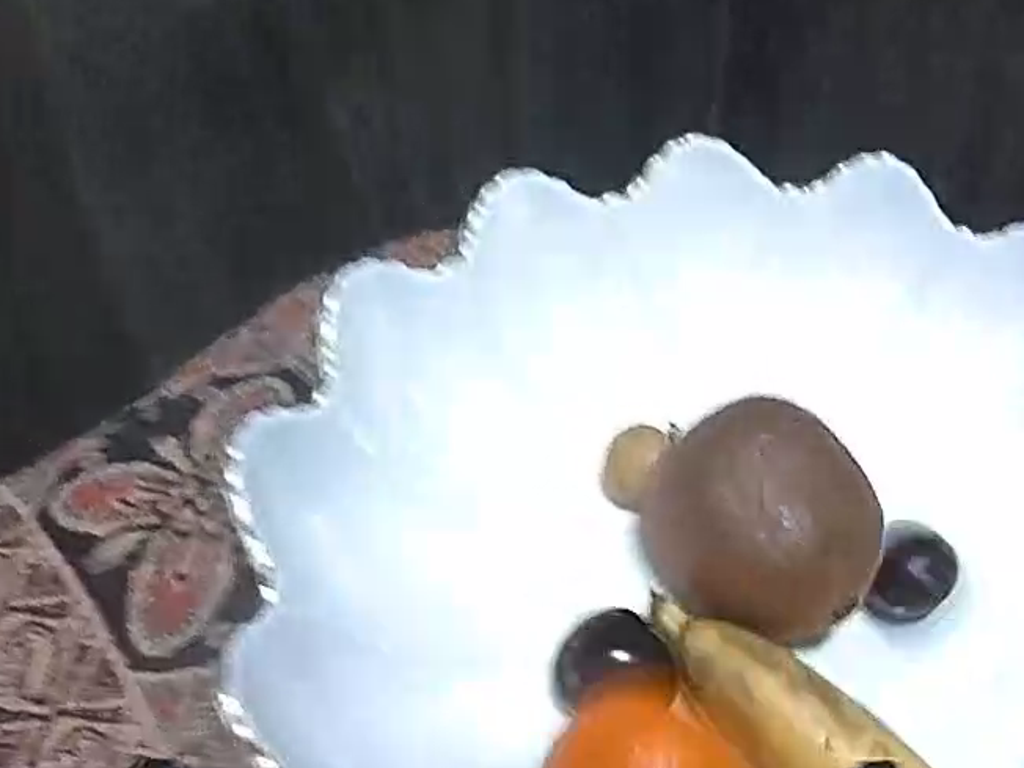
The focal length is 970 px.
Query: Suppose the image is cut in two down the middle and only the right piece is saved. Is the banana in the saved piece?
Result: yes
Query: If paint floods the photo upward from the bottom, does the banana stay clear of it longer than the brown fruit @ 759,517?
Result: no
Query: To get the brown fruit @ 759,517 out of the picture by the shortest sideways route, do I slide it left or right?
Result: right
